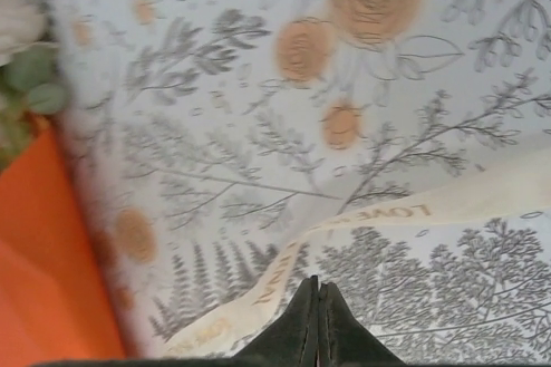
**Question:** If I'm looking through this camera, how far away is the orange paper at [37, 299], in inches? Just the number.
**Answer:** 11.1

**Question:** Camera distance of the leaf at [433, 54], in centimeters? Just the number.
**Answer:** 17.3

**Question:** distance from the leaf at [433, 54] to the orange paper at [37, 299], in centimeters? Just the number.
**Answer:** 28.0

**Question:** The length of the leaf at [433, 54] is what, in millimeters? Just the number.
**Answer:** 20

